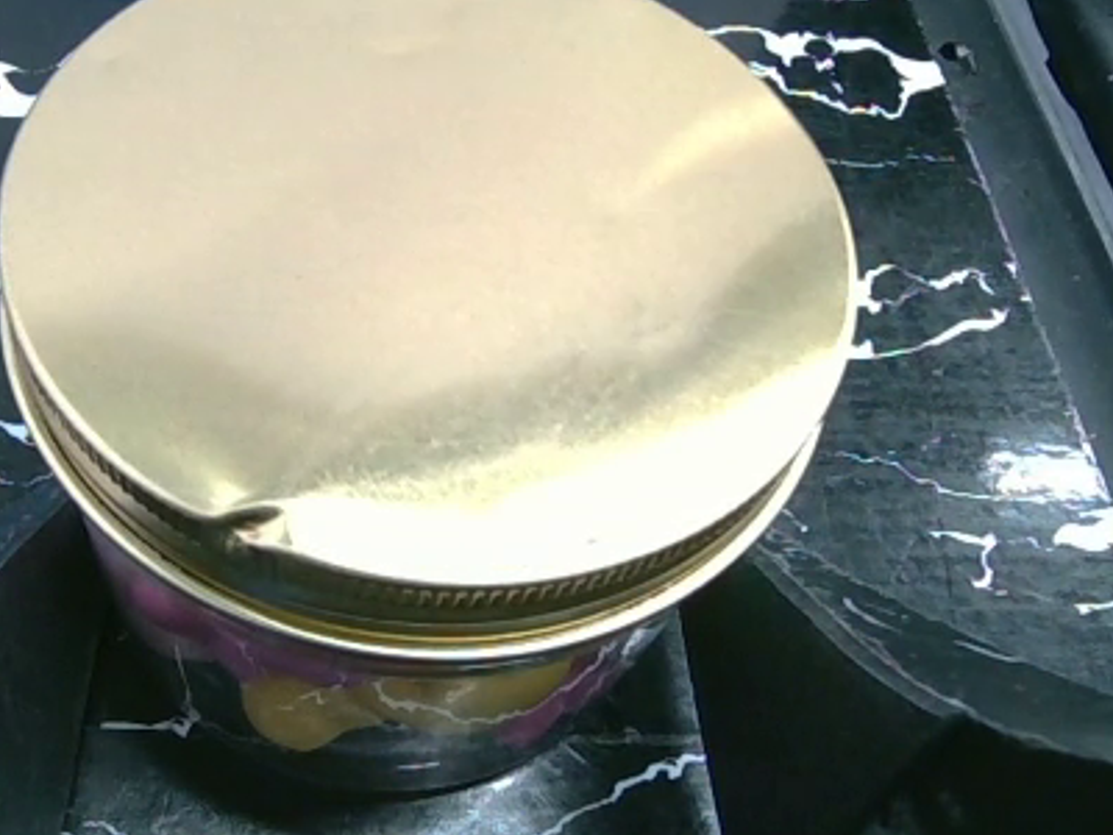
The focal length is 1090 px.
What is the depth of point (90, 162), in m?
0.101
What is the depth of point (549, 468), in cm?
8.8
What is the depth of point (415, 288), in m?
0.096
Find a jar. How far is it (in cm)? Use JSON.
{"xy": [429, 274], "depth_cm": 9.7}
